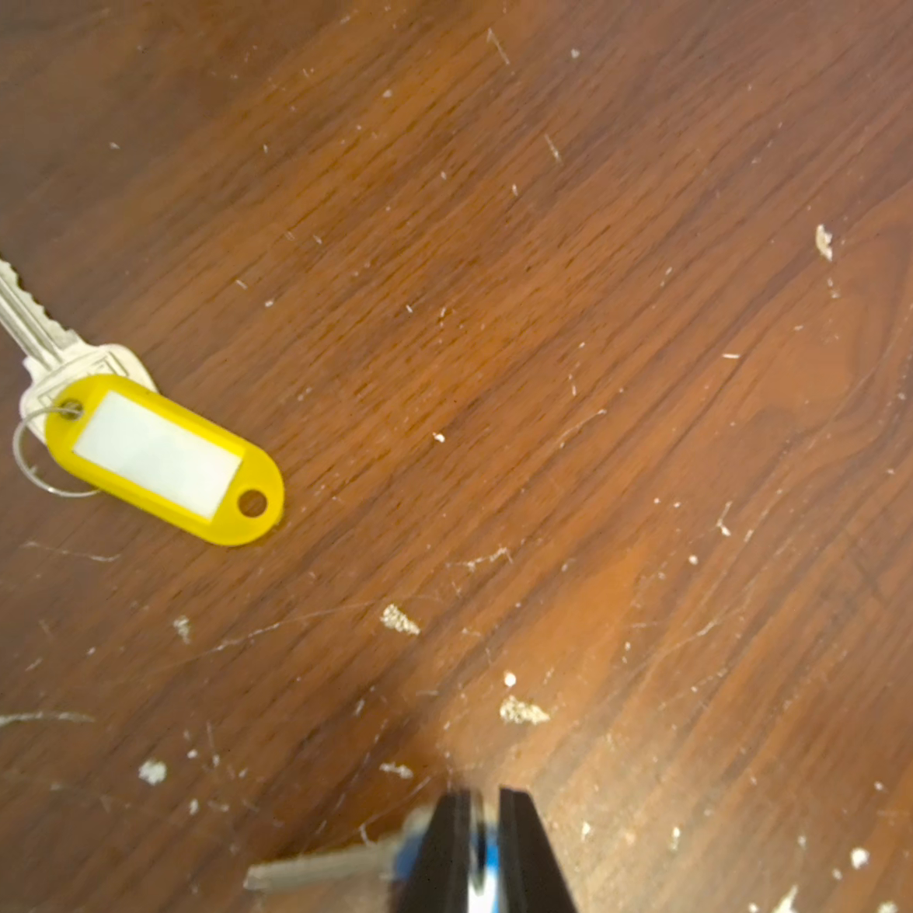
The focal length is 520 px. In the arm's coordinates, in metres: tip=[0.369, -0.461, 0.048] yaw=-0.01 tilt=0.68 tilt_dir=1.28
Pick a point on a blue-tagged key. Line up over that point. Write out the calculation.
Blue-tagged key: pixel (322, 867)
Going straight down, the gripper lands at: (451, 756)
Gap right in the picture ≈ -0.027 m
Gap up in the picture ≈ -0.018 m
Picture right, in the arm's axes = (cos(yaw), sin(yaw)) = (cos(-0.01), sin(-0.01)) = (1.000, -0.010)
Picture up, in the arm's axes = (-sin(yaw), cos(yaw)) = (0.010, 1.000)
Move = gap right · picture right + gap up · picture up = -0.027 · (1.000, -0.010) + (-0.018) · (0.010, 1.000) = (-0.027, -0.018) m
New position = tip + move = (0.369, -0.461) + (-0.027, -0.018) = (0.342, -0.479) m
Length of the move = √((-0.027)² + (-0.018)²) = 0.032 m
Lined up to begin with (within 0.02 m)? 0.032 ≥ 0.02, so no
